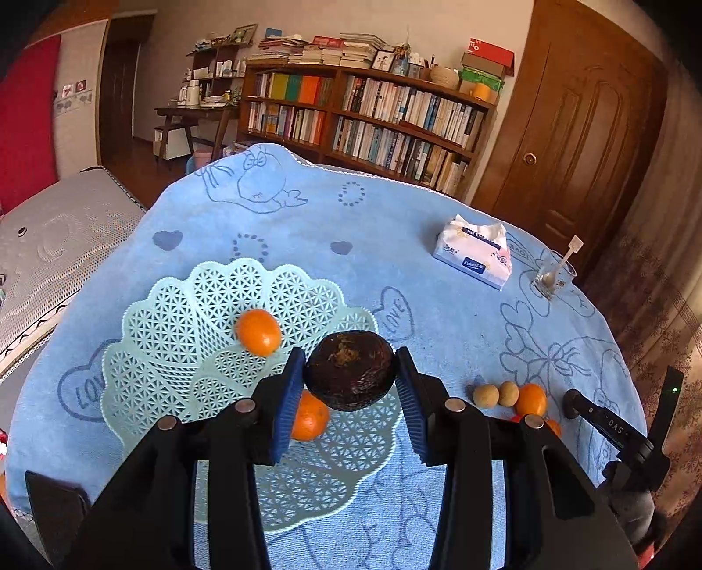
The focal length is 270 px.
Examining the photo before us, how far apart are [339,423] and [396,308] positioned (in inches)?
6.26

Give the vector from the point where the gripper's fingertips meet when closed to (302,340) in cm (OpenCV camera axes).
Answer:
(-4.1, 1.3, 11.0)

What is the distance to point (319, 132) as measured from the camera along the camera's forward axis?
1.425m

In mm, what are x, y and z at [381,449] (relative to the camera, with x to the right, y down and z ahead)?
(21, 102, 147)

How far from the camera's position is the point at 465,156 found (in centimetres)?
104.5

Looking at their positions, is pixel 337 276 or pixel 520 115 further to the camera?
pixel 520 115

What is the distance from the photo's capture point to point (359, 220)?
43.6cm

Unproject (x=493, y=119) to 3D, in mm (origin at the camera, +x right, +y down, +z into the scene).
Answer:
(650, -751, 909)

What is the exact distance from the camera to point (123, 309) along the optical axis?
0.173m

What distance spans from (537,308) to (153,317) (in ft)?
1.712

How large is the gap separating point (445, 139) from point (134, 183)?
2752 mm

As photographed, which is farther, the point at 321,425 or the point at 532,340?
the point at 532,340

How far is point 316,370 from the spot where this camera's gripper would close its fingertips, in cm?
2.6

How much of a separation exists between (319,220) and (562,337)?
17.73 inches

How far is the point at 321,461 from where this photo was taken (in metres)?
0.158

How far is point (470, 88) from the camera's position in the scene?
90.8 cm

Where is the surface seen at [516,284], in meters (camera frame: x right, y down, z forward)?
(0.298, -0.005, 0.413)

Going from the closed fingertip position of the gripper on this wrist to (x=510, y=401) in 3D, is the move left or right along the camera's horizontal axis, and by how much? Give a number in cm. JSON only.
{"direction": "right", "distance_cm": 17.0}

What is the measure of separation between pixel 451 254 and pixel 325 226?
196 mm

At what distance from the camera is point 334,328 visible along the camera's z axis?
23.6cm

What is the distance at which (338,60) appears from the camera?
1066 mm

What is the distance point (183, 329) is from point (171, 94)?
151.50 inches

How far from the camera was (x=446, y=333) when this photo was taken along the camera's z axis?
0.301m

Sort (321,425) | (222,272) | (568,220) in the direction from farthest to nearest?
1. (568,220)
2. (222,272)
3. (321,425)

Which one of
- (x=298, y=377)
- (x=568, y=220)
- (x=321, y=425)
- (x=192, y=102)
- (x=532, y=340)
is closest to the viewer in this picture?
(x=298, y=377)

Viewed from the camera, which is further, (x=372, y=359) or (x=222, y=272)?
(x=222, y=272)

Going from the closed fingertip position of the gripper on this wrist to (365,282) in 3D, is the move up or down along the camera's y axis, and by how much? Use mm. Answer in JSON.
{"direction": "up", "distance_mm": 41}
